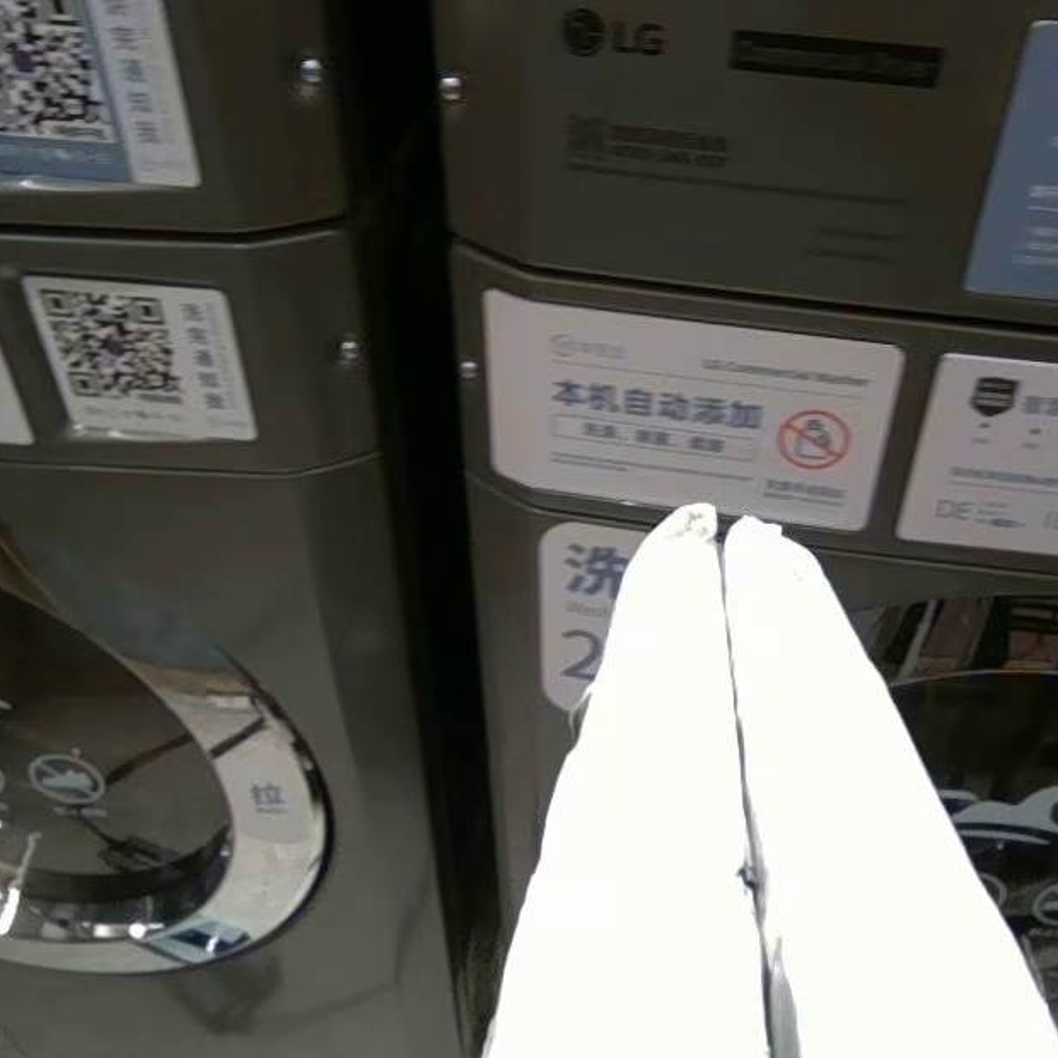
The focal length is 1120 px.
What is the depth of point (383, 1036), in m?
1.08
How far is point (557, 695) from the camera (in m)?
0.69
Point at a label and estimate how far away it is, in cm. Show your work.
Pixel: (657, 412)
Edges: (490, 387), (882, 440)
Apparent size = √((882 - 490)² + (440 - 387)²) = 396 px
Real size ≈ 19.1 cm
Depth = focal length × real size / apparent size = 1120 × 19.1 / 396 = 54.0 cm
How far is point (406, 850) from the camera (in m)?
0.88
